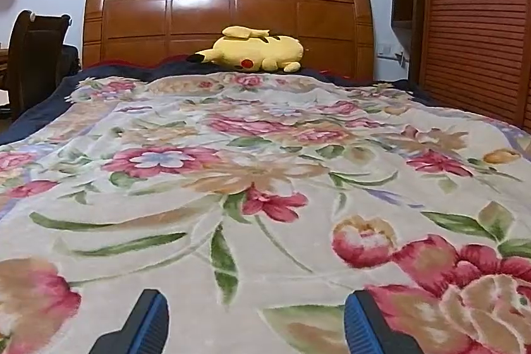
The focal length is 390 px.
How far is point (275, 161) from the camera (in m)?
0.704
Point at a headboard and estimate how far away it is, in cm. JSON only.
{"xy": [227, 22], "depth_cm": 175.8}
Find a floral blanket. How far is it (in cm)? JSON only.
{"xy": [262, 170], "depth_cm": 65.3}
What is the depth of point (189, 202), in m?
0.526
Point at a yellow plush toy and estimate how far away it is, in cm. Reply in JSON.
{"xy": [256, 50], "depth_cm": 161.7}
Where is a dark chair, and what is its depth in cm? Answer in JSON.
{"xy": [35, 57], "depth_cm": 114.0}
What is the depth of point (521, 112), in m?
1.026
